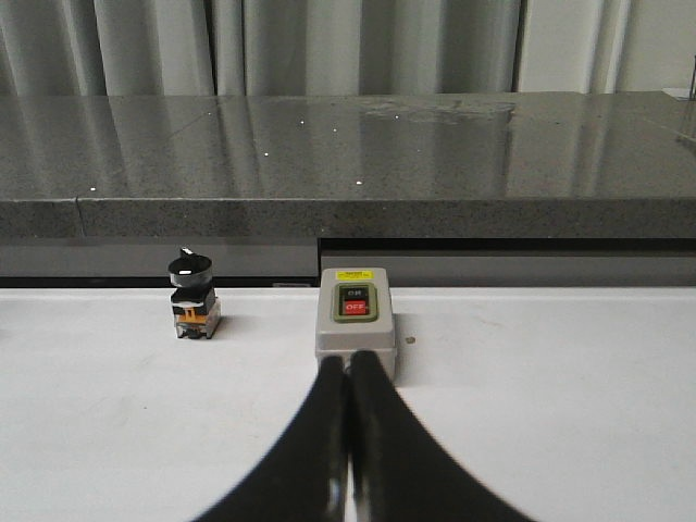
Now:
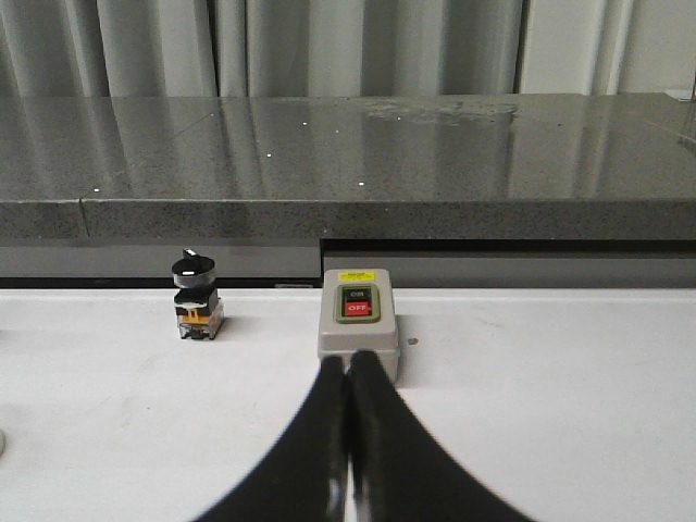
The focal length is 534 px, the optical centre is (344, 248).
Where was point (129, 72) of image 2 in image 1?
[127, 71]
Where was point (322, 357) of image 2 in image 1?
[321, 356]
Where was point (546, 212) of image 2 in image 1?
[544, 211]
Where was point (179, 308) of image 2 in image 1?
[176, 307]
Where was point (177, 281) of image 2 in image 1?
[174, 280]
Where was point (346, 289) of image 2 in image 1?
[343, 288]
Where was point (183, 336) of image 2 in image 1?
[180, 335]
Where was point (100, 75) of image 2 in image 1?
[98, 74]
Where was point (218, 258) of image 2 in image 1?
[215, 257]
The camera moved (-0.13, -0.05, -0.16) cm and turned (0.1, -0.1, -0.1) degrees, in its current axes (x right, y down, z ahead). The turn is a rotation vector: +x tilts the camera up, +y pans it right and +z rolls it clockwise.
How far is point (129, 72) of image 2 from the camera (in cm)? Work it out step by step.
Match in image 1: (127, 71)
Lens distortion: small
Corrected for the turn = (127, 71) rotated by (-0.1, 0.1, 0.1) degrees = (129, 72)
Disparity in x = 129 - 129 = 0 px, too small to triangulate
Depth ~ 109.9 cm
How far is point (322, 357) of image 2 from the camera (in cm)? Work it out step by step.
Match in image 1: (321, 356)
Lens distortion: small
Corrected for the turn = (321, 356) rotated by (-0.1, 0.1, 0.1) degrees = (322, 357)
Disparity in x = 322 - 322 = 0 px, too small to triangulate
Depth ~ 38.4 cm
